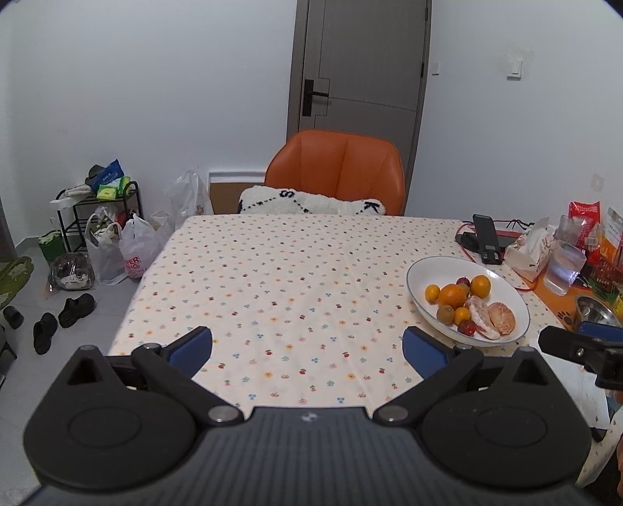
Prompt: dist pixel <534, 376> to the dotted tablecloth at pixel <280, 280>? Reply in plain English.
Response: approx 39.2 cm

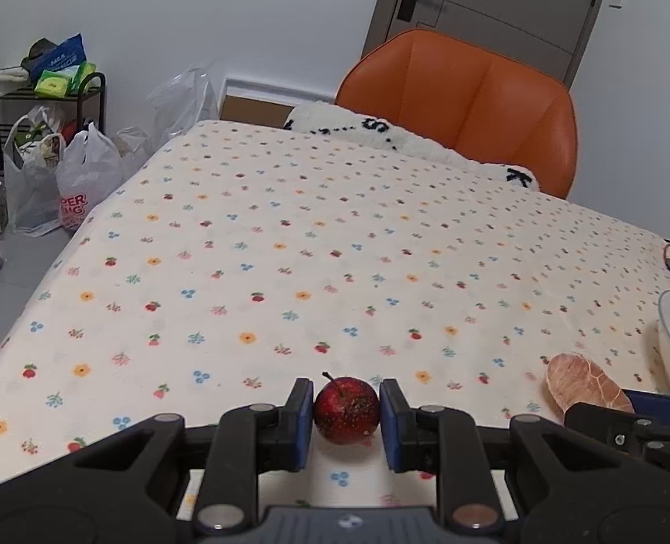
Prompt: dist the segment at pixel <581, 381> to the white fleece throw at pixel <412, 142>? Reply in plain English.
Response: approx 62.1 cm

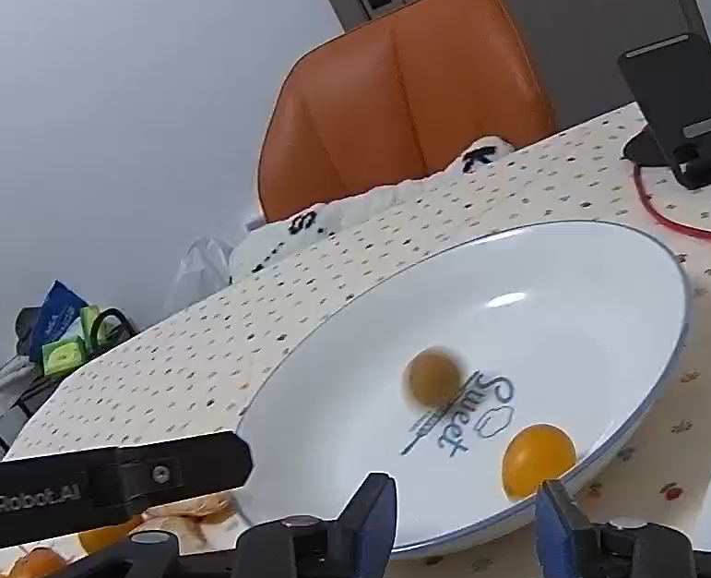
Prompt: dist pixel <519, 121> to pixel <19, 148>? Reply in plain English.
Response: approx 168.8 cm

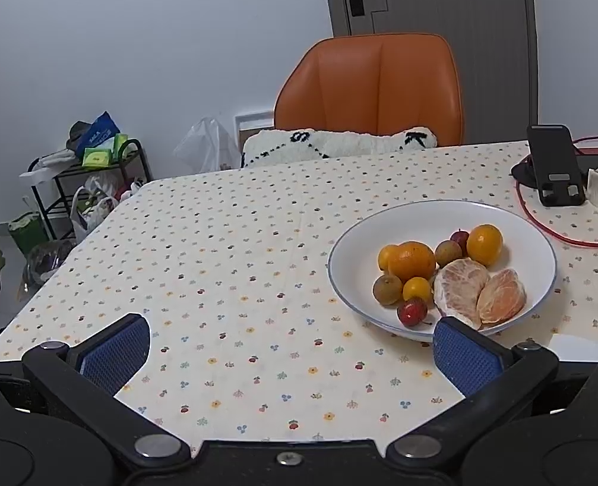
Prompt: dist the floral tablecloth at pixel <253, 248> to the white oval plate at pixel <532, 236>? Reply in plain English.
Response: approx 30.9 cm

